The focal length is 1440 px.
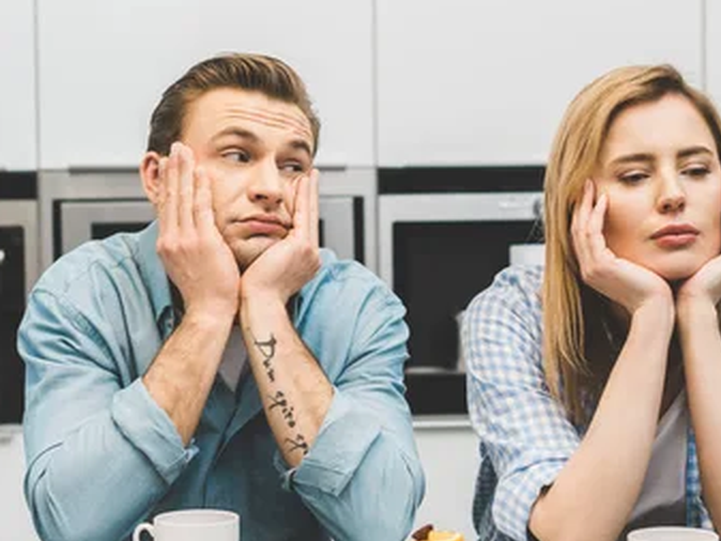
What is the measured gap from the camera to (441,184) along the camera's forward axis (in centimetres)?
319

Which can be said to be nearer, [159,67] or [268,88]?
[268,88]

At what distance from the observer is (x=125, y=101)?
3169 millimetres

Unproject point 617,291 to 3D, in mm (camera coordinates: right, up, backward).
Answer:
(335, -28, -1873)

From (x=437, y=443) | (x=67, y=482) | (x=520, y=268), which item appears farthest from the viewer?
(x=437, y=443)

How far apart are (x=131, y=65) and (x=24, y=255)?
0.47 metres

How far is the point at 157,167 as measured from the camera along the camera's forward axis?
206 centimetres

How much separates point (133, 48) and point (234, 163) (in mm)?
1262

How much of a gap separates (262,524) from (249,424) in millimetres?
137

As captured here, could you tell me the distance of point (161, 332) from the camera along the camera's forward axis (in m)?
2.00

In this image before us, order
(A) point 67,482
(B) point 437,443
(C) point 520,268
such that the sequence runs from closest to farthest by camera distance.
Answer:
(A) point 67,482 → (C) point 520,268 → (B) point 437,443

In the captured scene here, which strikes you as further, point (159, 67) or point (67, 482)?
point (159, 67)

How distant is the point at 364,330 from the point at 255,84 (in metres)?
0.37

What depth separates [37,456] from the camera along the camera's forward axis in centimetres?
179

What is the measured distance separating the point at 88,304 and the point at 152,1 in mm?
1407

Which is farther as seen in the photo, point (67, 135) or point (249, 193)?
point (67, 135)

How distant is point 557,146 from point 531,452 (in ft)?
1.51

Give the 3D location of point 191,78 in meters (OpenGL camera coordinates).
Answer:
(-0.24, 0.27, -2.06)

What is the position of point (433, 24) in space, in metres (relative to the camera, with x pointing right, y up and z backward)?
(0.16, 0.54, -3.19)

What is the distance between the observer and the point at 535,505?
5.67 feet

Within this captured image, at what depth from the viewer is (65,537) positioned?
1.77 m

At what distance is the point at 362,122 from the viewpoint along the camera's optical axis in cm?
319

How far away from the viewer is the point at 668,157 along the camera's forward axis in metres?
1.90
